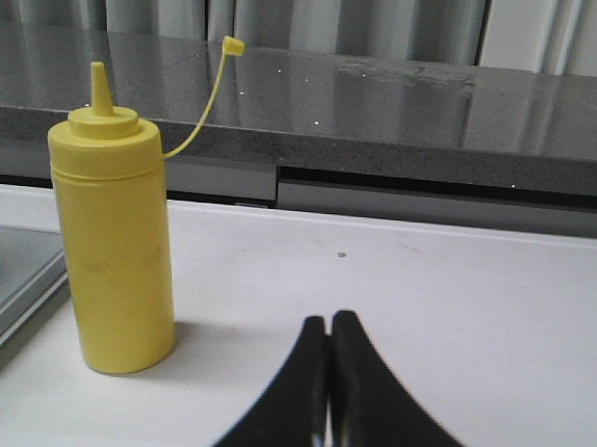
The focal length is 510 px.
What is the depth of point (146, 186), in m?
0.30
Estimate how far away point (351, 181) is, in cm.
60.0
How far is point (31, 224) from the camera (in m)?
0.53
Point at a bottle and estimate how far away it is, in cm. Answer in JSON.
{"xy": [107, 159], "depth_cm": 28.2}
